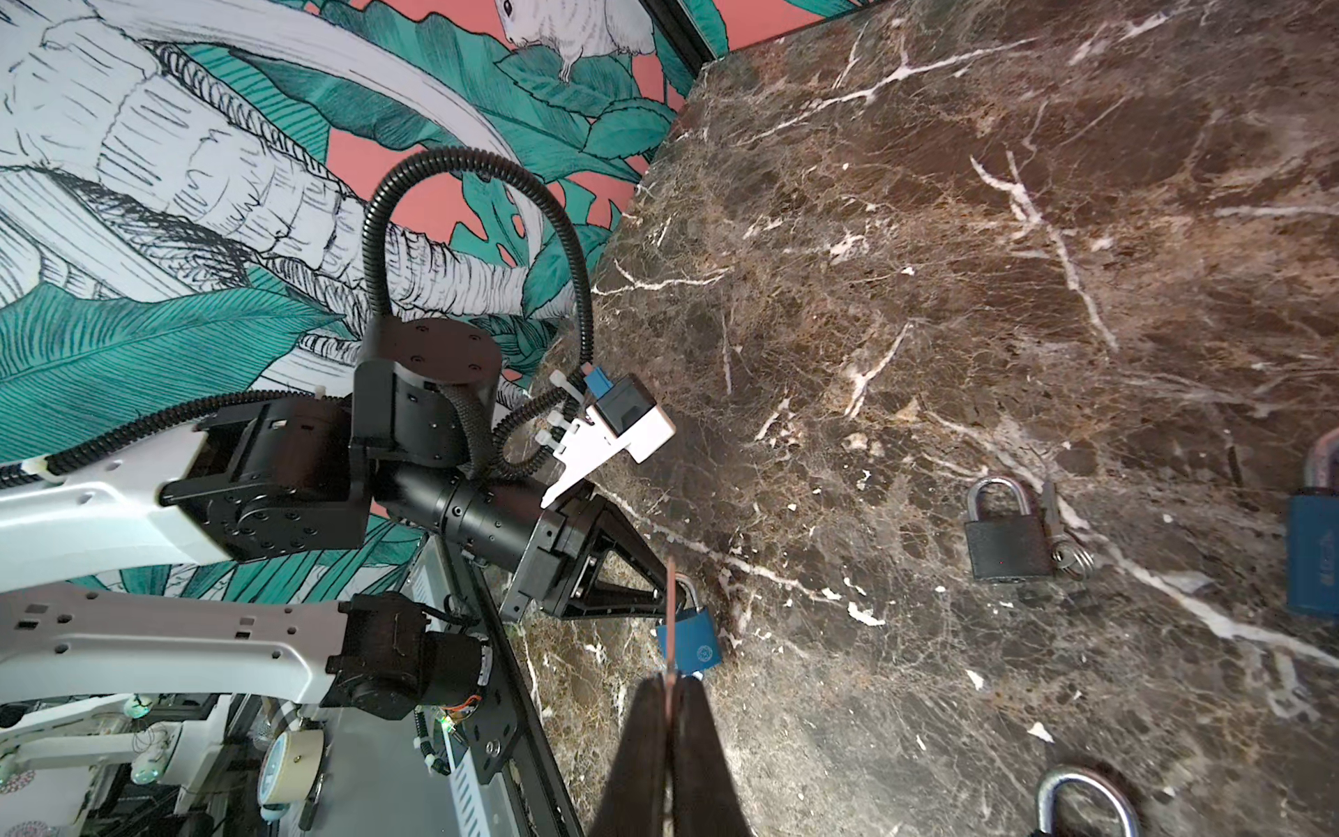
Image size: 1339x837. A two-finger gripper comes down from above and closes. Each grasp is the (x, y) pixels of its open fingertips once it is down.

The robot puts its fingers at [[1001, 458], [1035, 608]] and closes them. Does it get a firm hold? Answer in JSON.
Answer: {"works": true}

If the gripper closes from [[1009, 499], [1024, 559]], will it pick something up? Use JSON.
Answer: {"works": false, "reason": "too_narrow"}

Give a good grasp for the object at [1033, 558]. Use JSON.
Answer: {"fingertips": [[990, 448], [1045, 624]]}

